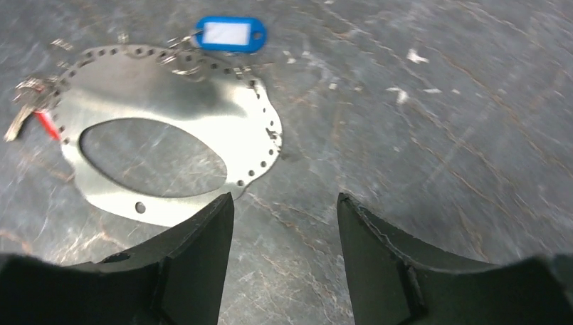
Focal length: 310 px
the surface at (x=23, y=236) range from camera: 23 cm
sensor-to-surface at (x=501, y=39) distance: 18 cm
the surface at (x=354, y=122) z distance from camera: 19 cm
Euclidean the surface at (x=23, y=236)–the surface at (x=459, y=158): 31 cm
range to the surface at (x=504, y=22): 18 cm
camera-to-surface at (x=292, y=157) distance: 19 cm
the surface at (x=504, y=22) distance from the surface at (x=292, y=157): 15 cm
